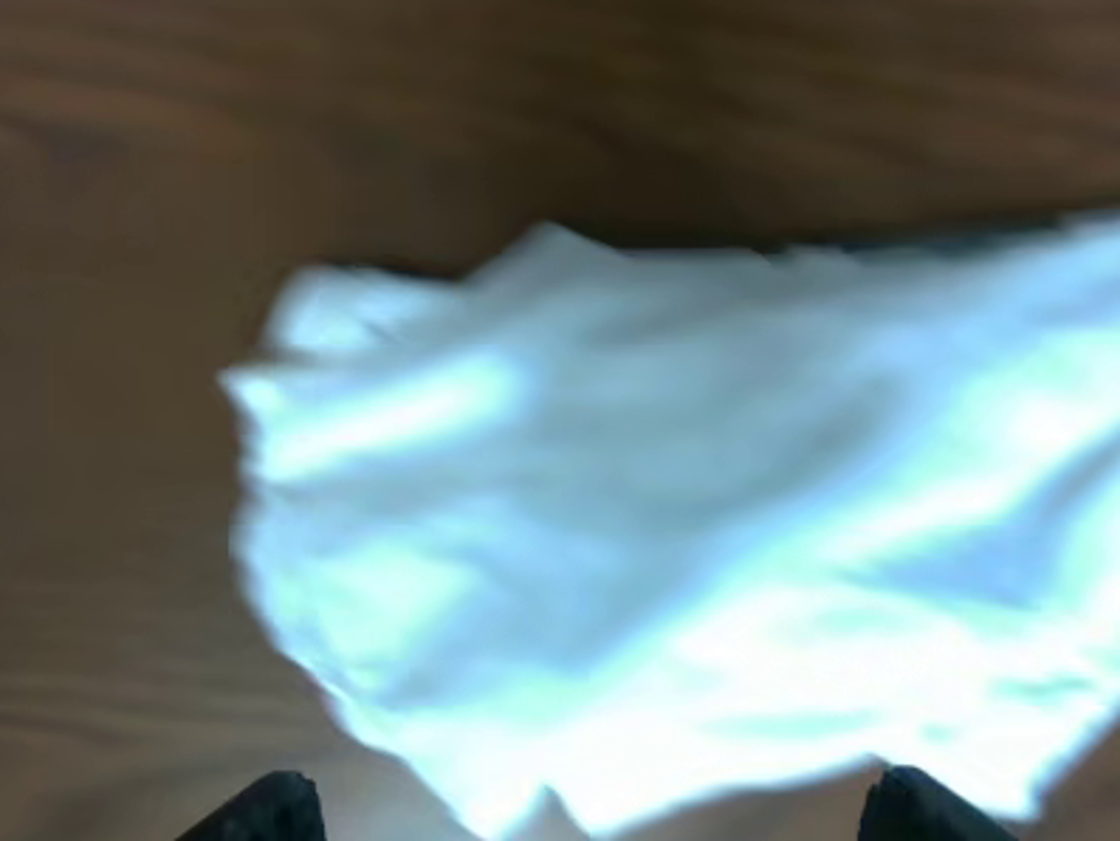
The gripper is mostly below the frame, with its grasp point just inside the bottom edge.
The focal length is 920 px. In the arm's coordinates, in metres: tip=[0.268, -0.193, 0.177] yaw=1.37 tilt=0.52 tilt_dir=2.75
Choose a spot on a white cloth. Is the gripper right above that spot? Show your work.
White cloth: pixel (723, 520)
Spot straight below the gripper: (523, 634)
Offset right in the picture ≈ 0.056 m
Offset up in the picture ≈ 0.035 m
Picture right, in the arm's axes = (cos(yaw), sin(yaw)) = (cos(1.37), sin(1.37)) = (0.199, 0.980)
Picture up, in the arm's axes = (-sin(yaw), cos(yaw)) = (-0.980, 0.199)
Move = offset right × picture right + offset up × picture up = 0.056 × (0.199, 0.980) + 0.035 × (-0.980, 0.199) = (-0.023, 0.062) m
New position = tip + move = (0.268, -0.193) + (-0.023, 0.062) = (0.245, -0.131) m
Length of the move = √((-0.023)² + 0.062²) = 0.066 m
Lined up (within 0.02 m)? 0.066 ≥ 0.02, so no
